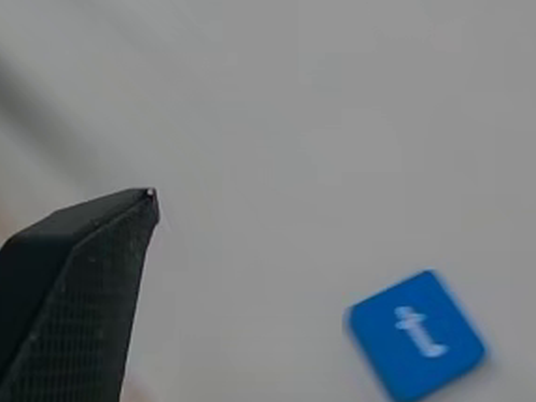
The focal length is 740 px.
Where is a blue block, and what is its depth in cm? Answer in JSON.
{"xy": [419, 343], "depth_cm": 21.0}
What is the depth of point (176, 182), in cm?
23.9
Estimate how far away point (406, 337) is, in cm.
21.0
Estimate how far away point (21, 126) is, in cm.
24.3
